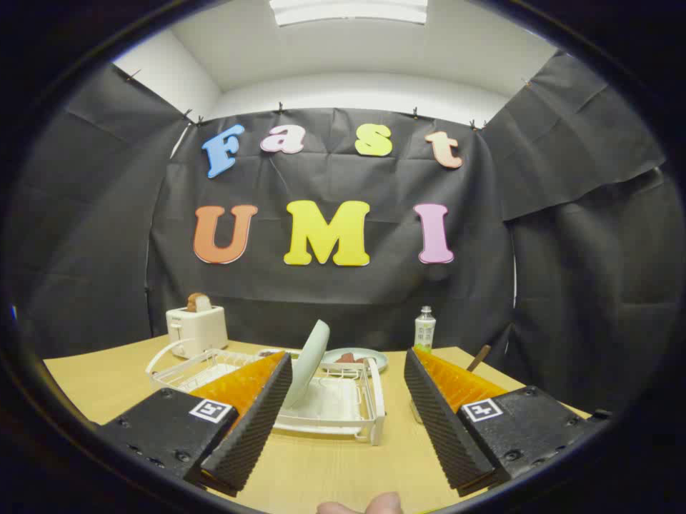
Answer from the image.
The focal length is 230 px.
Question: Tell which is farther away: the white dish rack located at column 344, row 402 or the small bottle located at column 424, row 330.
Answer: the small bottle

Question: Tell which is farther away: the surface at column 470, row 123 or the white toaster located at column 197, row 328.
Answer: the surface at column 470, row 123

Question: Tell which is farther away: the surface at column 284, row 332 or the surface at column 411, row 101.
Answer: the surface at column 411, row 101

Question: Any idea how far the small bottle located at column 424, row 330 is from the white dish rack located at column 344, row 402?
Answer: 324 mm

